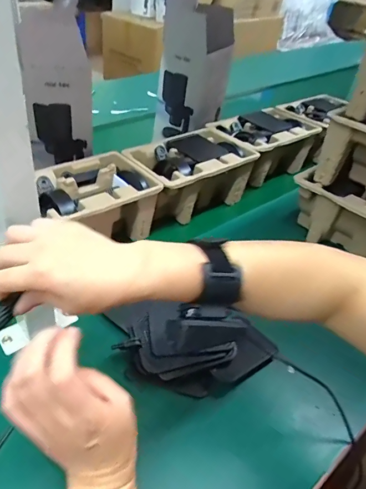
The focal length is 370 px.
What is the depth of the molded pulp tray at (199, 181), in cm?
72.6
